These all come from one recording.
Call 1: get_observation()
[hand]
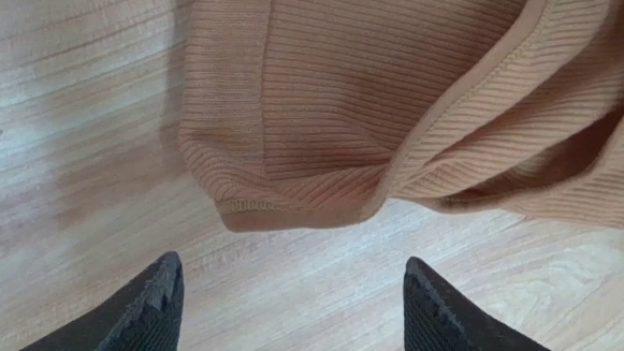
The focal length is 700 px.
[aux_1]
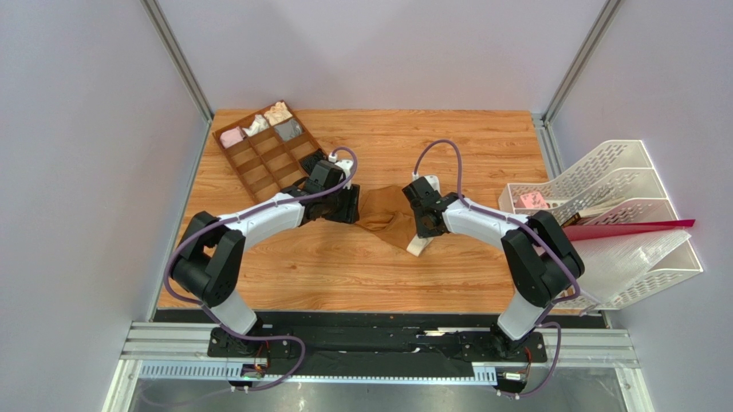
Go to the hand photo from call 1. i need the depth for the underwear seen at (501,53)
0.188 meters

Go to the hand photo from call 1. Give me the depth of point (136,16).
0.181 meters

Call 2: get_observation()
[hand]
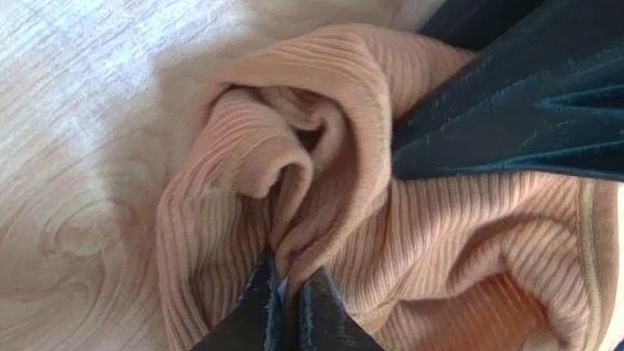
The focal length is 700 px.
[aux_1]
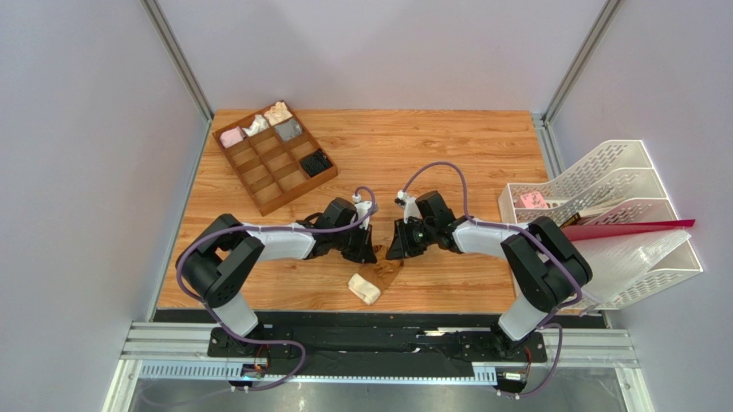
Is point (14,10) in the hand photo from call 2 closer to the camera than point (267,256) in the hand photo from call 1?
Yes

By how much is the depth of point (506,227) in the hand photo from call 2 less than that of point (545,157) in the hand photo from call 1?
0.057 meters

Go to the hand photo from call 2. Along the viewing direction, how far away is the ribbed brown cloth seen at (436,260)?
0.150 meters

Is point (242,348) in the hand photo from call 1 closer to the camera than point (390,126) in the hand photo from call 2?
No

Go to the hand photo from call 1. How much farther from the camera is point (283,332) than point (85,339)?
0.113 meters

